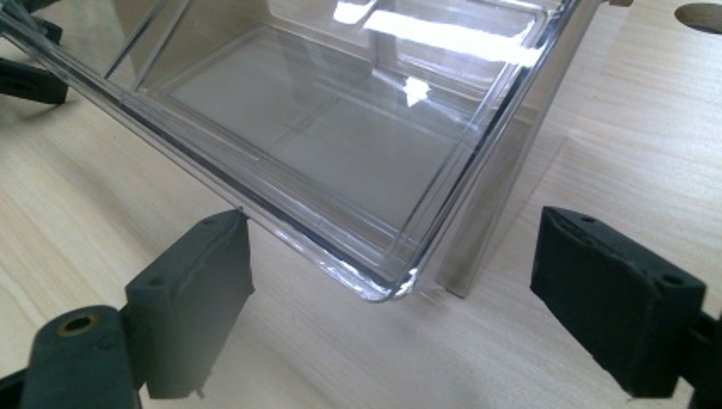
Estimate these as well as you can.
(1) Is the spot at pixel (639, 132) less than 13 centimetres out from the lens? Return a boolean.
Solution: false
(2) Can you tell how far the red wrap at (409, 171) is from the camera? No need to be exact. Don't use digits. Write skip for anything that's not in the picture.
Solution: skip
(3) Can the camera see the drawer right now? Return a boolean.
Solution: true
(4) What distance is the spot at pixel (707, 212) from the camera at? No need to be exact. Don't use digits.
Solution: eighteen centimetres
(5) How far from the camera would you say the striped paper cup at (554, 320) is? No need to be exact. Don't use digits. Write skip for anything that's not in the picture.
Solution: skip
